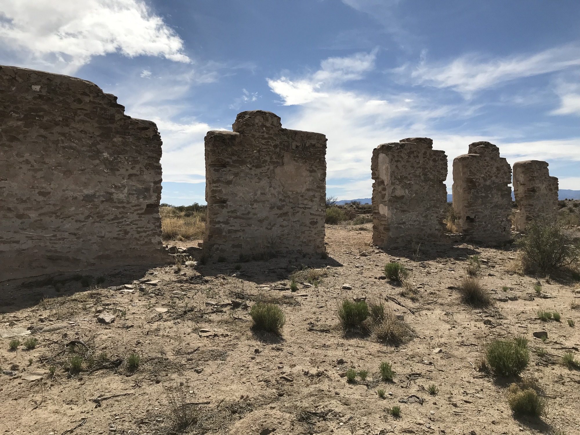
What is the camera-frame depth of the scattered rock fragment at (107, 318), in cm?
567.7
